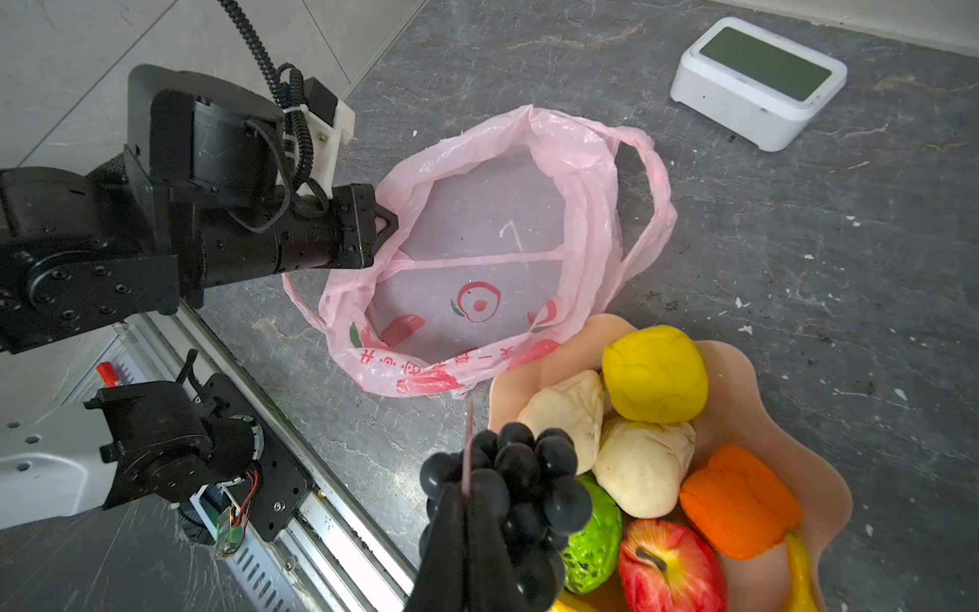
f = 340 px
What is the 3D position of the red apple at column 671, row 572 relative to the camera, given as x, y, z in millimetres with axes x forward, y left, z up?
[223, -133, -162]
